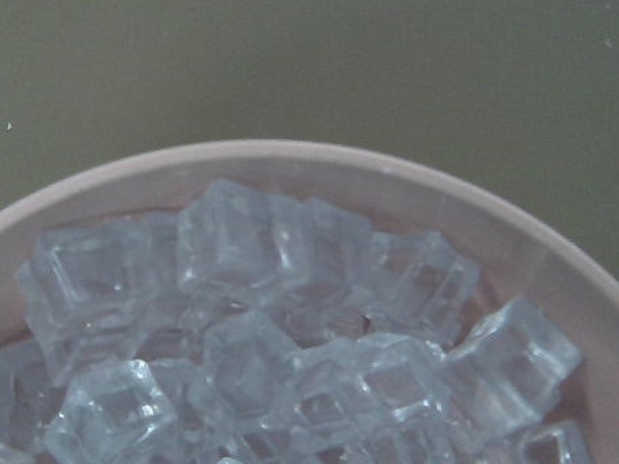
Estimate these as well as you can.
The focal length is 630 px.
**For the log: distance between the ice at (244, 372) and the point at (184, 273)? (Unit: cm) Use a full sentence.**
The real-world distance between the ice at (244, 372) and the point at (184, 273) is approximately 3.4 cm.

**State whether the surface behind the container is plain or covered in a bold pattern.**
The surface is plain.

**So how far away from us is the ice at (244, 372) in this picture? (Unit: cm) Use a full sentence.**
Seen from the camera, the ice at (244, 372) lies at a depth of 15.3 cm.

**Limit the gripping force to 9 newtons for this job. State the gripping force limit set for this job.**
The gripping force limit is 9 newtons.

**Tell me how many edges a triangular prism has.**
A triangular prism has nine edges.

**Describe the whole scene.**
A pale pinkish round container holds a pile of clear, cube-shaped pieces that look like ice. It sits against a plain greyish-green surface, and only part of the container is in view.

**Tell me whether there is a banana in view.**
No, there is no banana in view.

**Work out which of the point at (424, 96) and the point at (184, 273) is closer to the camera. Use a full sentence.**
Looking at the point at (424, 96) and the point at (184, 273), what sits nearer the lens is the point at (184, 273).

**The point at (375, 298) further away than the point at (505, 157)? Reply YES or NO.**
NO

